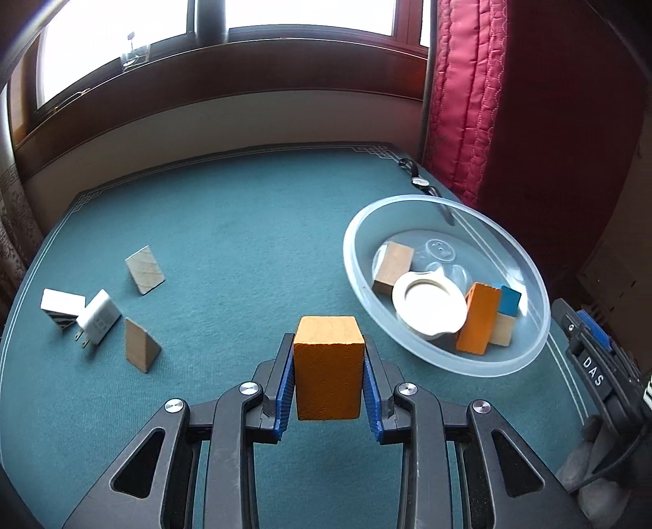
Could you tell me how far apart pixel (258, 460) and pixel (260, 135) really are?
about 52.1 cm

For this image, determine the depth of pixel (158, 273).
about 21.4 cm

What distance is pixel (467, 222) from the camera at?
about 29.3 cm

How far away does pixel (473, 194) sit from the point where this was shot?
about 35.2 cm

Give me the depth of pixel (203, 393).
about 15.3 cm

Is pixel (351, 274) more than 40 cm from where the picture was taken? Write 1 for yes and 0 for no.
0

